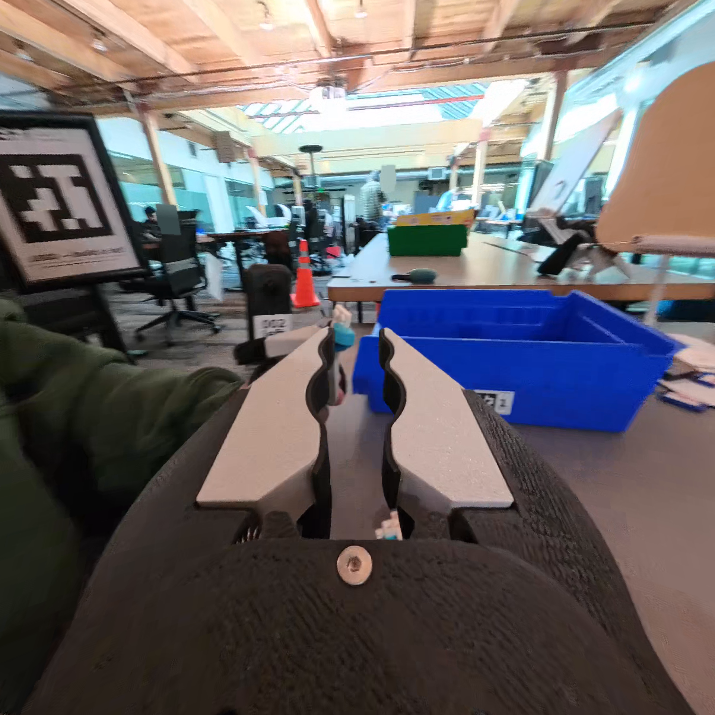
**Question:** Can you tell how far the spot at pixel (615, 276) is from the camera?
[A] 9.4 ft
[B] 4.4 ft
[C] 2.1 ft
[D] 1.0 ft
**Answer:** [C] 2.1 ft

**Question:** Determine whether the spot at pixel (311, 289) or the spot at pixel (467, 17) is closer to the camera.
[A] the spot at pixel (311, 289)
[B] the spot at pixel (467, 17)
**Answer:** [A] the spot at pixel (311, 289)

**Question:** Tell me the distance from the viewpoint to the spot at pixel (549, 34).
[A] 13.3 ft
[B] 8.1 ft
**Answer:** [A] 13.3 ft

